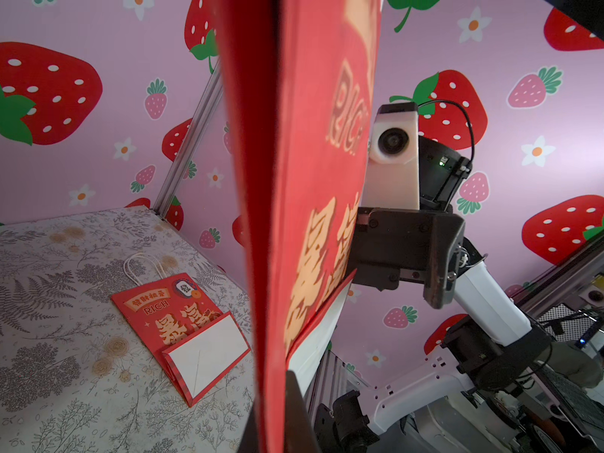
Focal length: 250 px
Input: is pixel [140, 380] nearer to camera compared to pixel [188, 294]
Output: yes
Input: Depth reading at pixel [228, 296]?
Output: 70.7 cm
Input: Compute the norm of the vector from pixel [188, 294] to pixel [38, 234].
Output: 32.6 cm
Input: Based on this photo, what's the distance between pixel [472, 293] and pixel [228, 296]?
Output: 57.5 cm
